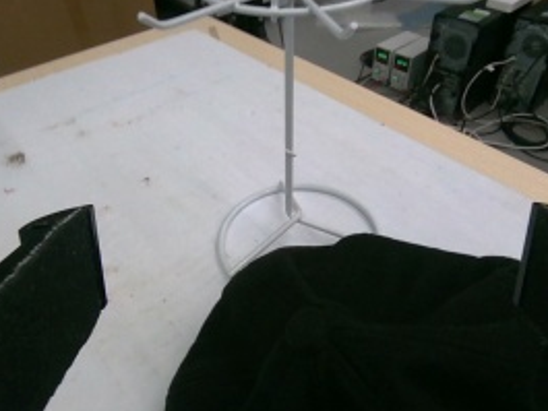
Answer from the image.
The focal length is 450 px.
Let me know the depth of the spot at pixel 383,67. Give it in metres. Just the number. 1.861
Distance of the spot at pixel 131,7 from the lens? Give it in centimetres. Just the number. 191.5
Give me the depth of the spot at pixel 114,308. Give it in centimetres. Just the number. 33.0
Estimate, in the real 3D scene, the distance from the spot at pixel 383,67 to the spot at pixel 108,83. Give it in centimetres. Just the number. 149.2
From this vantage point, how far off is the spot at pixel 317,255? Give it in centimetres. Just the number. 29.3
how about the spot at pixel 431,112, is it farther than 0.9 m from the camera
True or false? True
